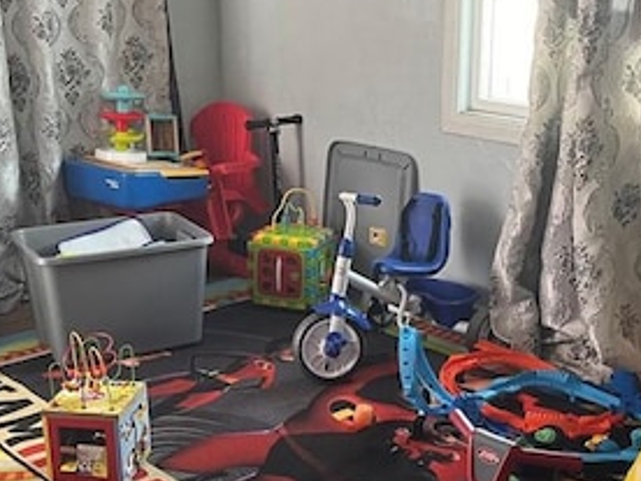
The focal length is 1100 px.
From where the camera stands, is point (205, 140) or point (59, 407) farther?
point (205, 140)

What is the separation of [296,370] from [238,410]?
0.98 ft

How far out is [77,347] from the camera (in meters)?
3.09

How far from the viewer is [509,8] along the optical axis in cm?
335

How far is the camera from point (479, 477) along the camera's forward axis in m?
2.19

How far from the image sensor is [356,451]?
2.71m

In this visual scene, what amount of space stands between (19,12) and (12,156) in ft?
1.52

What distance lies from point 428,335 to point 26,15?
165cm

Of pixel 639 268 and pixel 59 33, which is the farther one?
pixel 59 33

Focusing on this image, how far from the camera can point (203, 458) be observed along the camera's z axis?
2689mm

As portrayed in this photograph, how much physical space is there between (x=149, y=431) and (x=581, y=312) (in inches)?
47.8

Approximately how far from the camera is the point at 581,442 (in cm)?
266

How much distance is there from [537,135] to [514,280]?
423mm

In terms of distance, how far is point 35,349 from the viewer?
3.38 metres

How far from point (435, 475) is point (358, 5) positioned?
1696 millimetres

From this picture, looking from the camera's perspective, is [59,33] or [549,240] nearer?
[549,240]

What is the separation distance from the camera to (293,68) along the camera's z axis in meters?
3.93

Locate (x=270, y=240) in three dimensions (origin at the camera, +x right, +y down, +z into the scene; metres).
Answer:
(-0.16, 0.00, 3.63)

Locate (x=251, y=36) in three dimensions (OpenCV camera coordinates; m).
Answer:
(-0.25, -0.74, 4.09)

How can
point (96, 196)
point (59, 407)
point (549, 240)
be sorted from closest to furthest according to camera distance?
point (59, 407), point (549, 240), point (96, 196)

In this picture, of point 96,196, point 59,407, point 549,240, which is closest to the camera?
point 59,407

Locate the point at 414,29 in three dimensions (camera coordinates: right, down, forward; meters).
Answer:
(0.29, -0.66, 3.48)

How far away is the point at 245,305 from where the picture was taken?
3.75 meters
